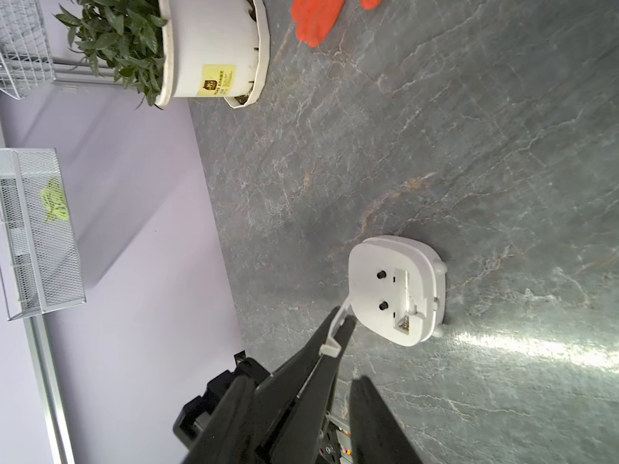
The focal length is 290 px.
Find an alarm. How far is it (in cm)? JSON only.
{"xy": [396, 288], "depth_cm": 26.9}
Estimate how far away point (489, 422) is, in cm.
26.1
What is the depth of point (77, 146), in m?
0.646
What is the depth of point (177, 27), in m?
0.357
